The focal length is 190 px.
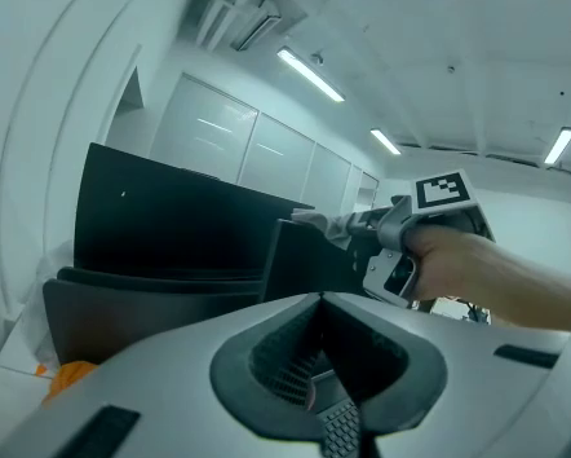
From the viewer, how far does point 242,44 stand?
194.4cm

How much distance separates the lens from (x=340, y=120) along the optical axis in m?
3.49

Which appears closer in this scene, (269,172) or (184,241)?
(184,241)

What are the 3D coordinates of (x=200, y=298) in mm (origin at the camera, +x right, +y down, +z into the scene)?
(-157, 129, 355)

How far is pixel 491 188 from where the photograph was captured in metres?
2.80

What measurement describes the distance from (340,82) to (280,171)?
2.08 metres

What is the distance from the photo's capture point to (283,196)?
3.24m

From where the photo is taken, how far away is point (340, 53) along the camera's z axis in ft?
7.22

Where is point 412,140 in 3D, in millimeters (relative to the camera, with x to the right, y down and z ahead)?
(3294, -2275, 4083)

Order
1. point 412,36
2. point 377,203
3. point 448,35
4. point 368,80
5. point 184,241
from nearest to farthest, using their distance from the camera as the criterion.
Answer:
point 184,241 → point 448,35 → point 412,36 → point 368,80 → point 377,203

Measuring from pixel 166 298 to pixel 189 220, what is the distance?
18.1cm

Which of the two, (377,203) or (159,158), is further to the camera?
(377,203)

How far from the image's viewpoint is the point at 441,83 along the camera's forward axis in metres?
1.91

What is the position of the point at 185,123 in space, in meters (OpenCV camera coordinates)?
(-1.284, -1.250, 2.133)

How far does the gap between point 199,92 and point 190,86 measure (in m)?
0.14

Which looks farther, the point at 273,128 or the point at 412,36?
the point at 273,128

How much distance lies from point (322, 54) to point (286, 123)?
1.30 m

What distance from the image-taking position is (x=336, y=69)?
258.8cm

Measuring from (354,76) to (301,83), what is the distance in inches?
37.71

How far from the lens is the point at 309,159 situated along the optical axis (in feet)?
10.96

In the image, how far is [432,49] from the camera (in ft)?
4.68

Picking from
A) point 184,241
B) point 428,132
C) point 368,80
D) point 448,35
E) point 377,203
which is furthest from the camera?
point 377,203

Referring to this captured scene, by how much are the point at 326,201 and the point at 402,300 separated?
3.81 metres
